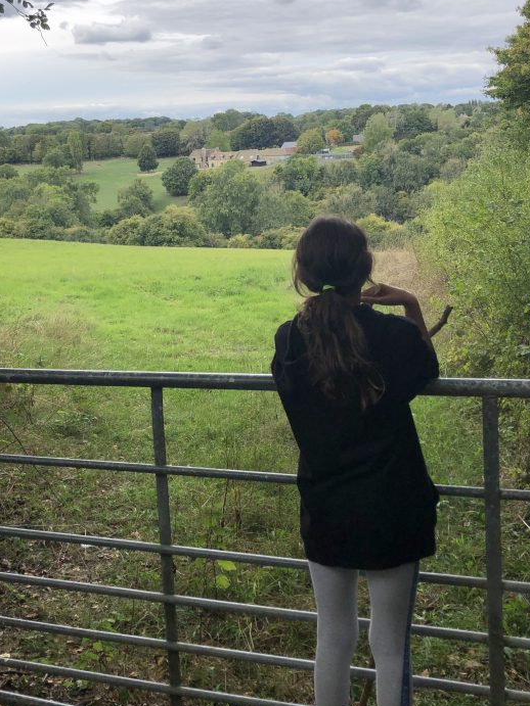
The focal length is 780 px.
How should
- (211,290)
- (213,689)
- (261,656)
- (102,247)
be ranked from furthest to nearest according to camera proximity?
1. (102,247)
2. (211,290)
3. (213,689)
4. (261,656)

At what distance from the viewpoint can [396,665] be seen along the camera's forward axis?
213 centimetres

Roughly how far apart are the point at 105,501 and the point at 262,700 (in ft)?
14.4

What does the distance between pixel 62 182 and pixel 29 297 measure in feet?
24.7

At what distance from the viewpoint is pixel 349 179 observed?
56.8ft

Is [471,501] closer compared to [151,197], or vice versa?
[471,501]

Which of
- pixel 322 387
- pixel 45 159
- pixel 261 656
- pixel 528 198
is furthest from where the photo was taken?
pixel 45 159

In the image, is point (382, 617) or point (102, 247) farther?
point (102, 247)

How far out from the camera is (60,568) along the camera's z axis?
5299 mm

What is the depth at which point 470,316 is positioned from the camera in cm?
905

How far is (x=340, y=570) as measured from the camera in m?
2.13

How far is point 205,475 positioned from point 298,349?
665 mm

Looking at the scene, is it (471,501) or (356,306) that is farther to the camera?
(471,501)

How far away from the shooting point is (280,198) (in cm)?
2023

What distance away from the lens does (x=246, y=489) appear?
659 centimetres

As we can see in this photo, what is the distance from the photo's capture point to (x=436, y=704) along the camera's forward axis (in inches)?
143

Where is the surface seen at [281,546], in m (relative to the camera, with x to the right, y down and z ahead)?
(0.12, 1.39, 5.76)

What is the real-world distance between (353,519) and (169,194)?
22503 millimetres

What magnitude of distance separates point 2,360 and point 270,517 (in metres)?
5.48

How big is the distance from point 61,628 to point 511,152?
14.0 meters

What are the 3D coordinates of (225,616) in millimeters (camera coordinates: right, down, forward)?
(-230, 1504, 4575)

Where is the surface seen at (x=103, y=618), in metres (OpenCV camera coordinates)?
(-0.91, 1.48, 4.44)

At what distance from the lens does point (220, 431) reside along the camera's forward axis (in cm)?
898
